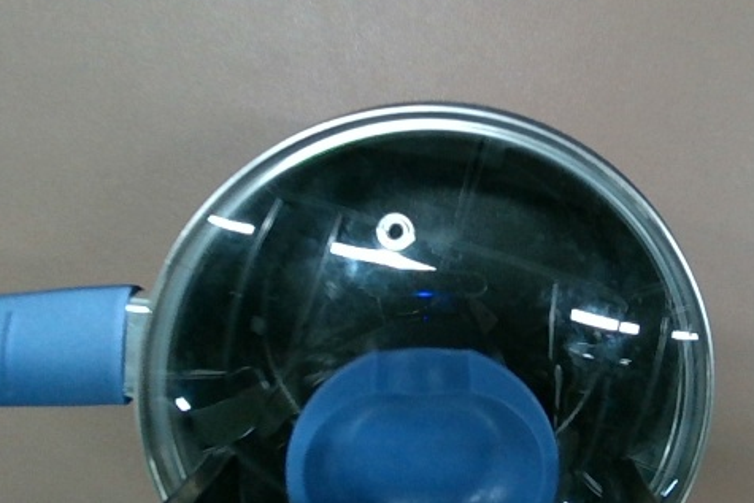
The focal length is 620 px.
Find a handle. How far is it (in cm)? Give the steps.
Position in the image: (42, 348)
Edges: (42, 292), (42, 405)
Size in the image = 405 - 292 = 113 px
Real size: about 3.2 cm
Distance = focal length * real size / size in the image = 620 * 3.2 / 113 = 17.6 cm
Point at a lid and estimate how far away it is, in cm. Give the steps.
Position in the image: (437, 229)
Edges: (143, 357), (710, 357)
Size in the image = 710 - 143 = 567 px
Real size: about 16.4 cm
Distance = focal length * real size / size in the image = 620 * 16.4 / 567 = 17.9 cm
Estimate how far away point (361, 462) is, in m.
0.13
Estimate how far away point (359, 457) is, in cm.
13.4
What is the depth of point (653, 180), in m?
0.26
